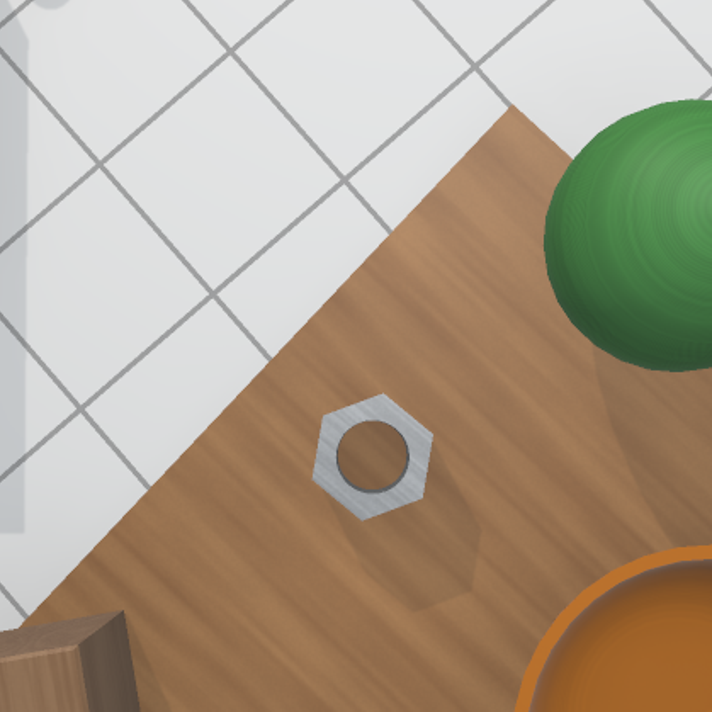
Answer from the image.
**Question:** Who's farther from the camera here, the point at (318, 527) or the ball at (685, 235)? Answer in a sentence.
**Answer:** When the point at (318, 527) and the ball at (685, 235) are compared by camera distance, the farther is the point at (318, 527).

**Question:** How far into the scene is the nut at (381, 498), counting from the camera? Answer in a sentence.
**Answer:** In this image, the depth of the nut at (381, 498) is roughly 20 centimetres.

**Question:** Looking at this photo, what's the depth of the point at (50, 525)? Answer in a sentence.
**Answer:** The point at (50, 525) appears at a camera distance of 22 centimetres.

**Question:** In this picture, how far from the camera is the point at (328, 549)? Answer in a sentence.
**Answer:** The point at (328, 549) appears at a camera distance of 22 centimetres.

